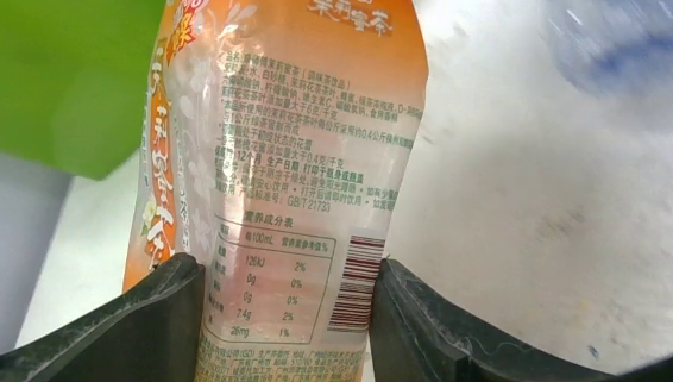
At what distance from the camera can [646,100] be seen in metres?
0.21

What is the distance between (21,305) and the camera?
688 mm

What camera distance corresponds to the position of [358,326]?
0.14 metres

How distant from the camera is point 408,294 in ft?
0.36

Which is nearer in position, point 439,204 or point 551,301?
point 551,301

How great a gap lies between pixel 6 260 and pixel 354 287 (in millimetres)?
713

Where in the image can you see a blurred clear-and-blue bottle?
(652,2)

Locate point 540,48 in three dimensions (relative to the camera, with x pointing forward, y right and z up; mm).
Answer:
(254, 96, 68)

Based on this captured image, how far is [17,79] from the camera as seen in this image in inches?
17.52

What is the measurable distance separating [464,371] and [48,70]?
479 millimetres

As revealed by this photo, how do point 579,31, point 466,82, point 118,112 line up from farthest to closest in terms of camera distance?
point 118,112, point 466,82, point 579,31

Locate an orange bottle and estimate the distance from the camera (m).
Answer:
[295,98], 0.125 m

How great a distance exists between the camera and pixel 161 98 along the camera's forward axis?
0.482 feet

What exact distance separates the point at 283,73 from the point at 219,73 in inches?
0.61

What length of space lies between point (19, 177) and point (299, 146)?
2.324 feet

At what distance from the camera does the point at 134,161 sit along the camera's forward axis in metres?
0.56

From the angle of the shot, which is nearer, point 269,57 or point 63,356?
point 63,356

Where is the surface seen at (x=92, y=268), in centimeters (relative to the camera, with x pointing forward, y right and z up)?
(55.2, -27.2, -8.6)

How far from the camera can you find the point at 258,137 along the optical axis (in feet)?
0.41
